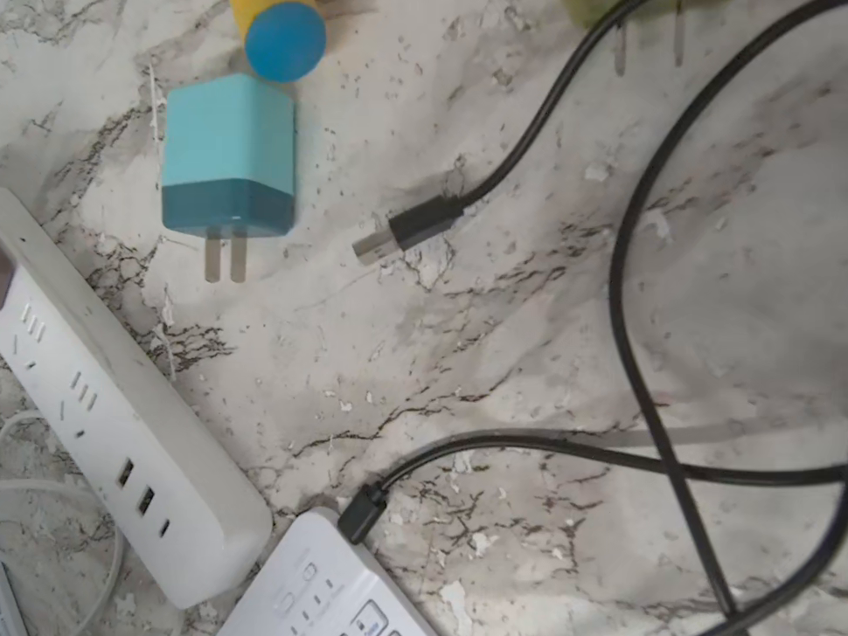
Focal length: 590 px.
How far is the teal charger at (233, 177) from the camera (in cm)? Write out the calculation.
Actual size ≈ 4.5 cm
Edge pixels: (163, 177), (294, 178)
Size in the image = √((294 − 163)² + (178 − 177)²) = 131 px
Depth = focal length × actual size / size in the image = 590 × 4.5 / 131 = 20.3 cm
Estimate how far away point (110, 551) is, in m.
0.27
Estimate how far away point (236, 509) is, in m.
0.21
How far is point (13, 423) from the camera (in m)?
0.28
